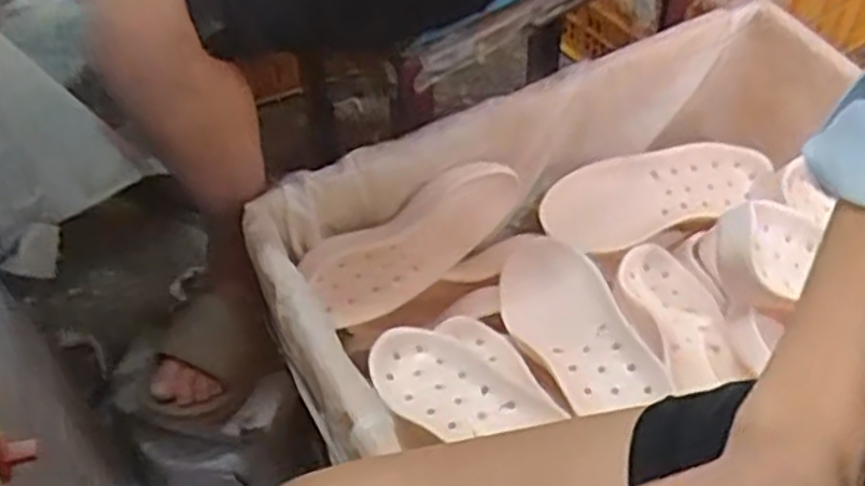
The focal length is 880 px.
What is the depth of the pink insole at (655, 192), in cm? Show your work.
Edge pixels: (543, 230), (765, 156)
True span ≈ 27.2 cm
Span in the image = √((765 − 543)² + (230 − 156)²) = 234 px
Distance = focal length × true span ÷ span in the image = 880 × 27.2 ÷ 234 = 102.3 cm
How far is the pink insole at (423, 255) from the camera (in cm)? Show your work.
Edge pixels: (317, 296), (521, 182)
True span ≈ 25.2 cm
Span in the image = √((521 − 317)² + (296 − 182)²) = 234 px
Distance = focal length × true span ÷ span in the image = 880 × 25.2 ÷ 234 = 94.8 cm
